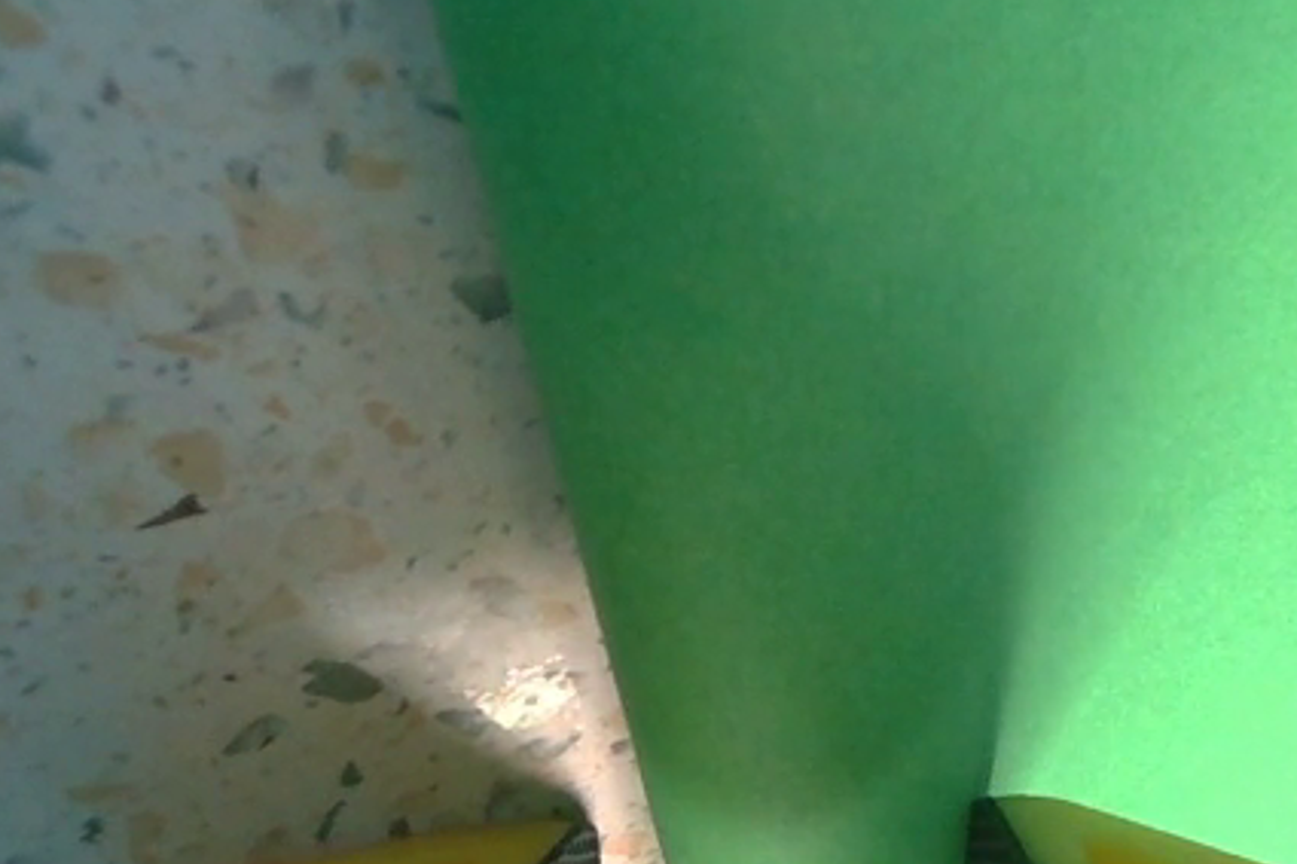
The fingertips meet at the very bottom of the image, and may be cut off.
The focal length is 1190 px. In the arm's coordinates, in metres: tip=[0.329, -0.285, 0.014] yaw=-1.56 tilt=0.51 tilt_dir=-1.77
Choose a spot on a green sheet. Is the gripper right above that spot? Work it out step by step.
Green sheet: pixel (1017, 96)
Going straight down, the gripper lands at: (762, 843)
Gap right in the image ≈ 0.018 m
Gap up in the image ≈ 0.058 m
Image right, in the arm's axes = (cos(yaw), sin(yaw)) = (cos(-1.56), sin(-1.56)) = (0.011, -1.000)
Image up, in the arm's axes = (-sin(yaw), cos(yaw)) = (1.000, 0.011)
Move = gap right · image right + gap up · image up = 0.018 · (0.011, -1.000) + 0.058 · (1.000, 0.011) = (0.058, -0.017) m
New position = tip + move = (0.329, -0.285) + (0.058, -0.017) = (0.387, -0.302) m
Length of the move = √(0.058² + (-0.017)²) = 0.060 m
Lined up (within 0.02 m)? 0.060 ≥ 0.02, so no
